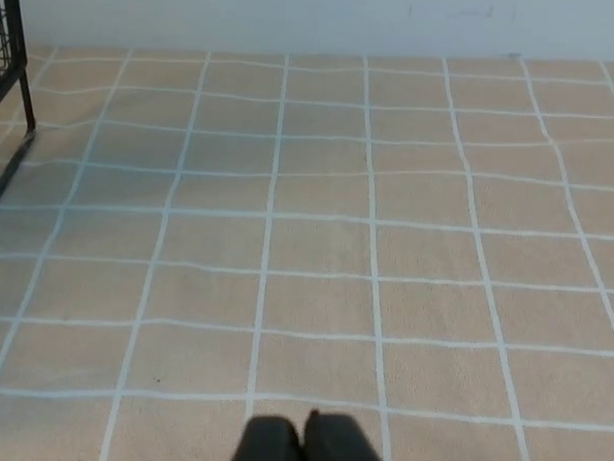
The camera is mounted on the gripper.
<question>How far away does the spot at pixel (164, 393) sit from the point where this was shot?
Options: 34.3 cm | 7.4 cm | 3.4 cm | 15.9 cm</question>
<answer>34.3 cm</answer>
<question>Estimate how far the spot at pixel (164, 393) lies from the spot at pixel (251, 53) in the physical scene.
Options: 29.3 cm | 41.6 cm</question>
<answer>29.3 cm</answer>
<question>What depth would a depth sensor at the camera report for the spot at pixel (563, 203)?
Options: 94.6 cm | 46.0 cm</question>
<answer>46.0 cm</answer>
